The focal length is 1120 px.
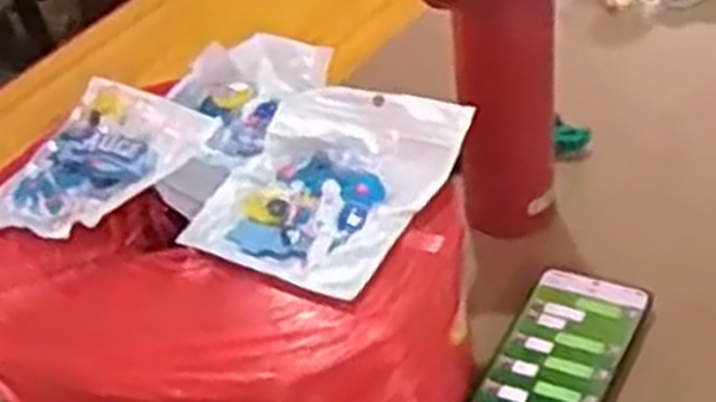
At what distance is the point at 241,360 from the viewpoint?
54.5 cm

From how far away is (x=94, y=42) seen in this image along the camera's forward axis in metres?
1.09

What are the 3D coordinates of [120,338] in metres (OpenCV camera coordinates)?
(-0.114, 0.066, 0.545)

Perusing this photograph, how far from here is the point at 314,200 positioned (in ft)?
2.05

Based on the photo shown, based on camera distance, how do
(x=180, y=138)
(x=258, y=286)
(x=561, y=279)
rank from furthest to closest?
(x=561, y=279) > (x=180, y=138) > (x=258, y=286)

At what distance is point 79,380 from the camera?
1.761ft

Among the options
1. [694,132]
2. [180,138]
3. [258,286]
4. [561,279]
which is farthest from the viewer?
[694,132]

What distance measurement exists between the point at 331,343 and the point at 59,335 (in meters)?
0.14

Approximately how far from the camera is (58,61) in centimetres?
107.5

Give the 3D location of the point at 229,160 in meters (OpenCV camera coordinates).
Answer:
(-0.075, -0.024, 0.667)

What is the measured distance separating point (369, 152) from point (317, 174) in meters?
0.04

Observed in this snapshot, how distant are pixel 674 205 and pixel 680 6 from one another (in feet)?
0.91

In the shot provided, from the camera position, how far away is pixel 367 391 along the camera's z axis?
58.5 centimetres

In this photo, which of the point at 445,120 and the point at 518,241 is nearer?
the point at 445,120

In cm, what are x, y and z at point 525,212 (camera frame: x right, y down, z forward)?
(11.5, 0.8, 76.4)

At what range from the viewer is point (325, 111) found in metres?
0.67

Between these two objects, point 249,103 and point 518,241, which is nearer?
point 249,103

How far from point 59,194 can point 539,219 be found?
1.050 ft

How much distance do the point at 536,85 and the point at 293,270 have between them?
0.22 m

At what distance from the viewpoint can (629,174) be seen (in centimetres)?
80.5

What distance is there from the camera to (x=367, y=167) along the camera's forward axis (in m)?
0.65

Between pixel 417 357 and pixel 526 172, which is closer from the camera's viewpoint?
pixel 417 357

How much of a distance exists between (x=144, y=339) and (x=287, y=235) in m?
0.11
